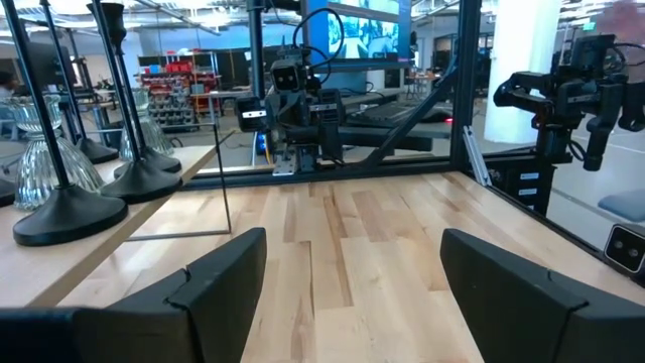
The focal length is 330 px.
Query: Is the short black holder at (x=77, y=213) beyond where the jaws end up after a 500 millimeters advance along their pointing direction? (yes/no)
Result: no
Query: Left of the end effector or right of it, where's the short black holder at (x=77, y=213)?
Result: left
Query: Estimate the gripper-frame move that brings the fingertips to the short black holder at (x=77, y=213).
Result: left: 287 millimeters, then down: 98 millimeters, then forward: 229 millimeters
